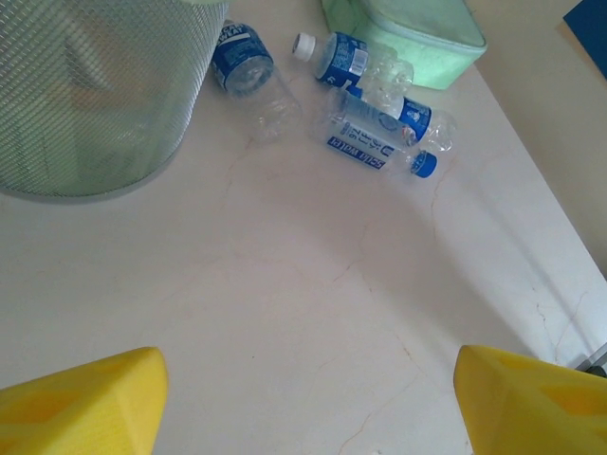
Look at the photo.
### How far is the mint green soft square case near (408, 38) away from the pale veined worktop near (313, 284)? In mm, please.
355 millimetres

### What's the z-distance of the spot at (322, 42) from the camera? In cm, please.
47.3 centimetres

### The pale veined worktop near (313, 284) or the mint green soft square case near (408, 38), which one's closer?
The pale veined worktop

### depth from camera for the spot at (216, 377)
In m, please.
0.310 metres

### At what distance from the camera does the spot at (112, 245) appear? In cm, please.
31.9 centimetres

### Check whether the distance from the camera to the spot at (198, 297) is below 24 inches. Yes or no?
Yes

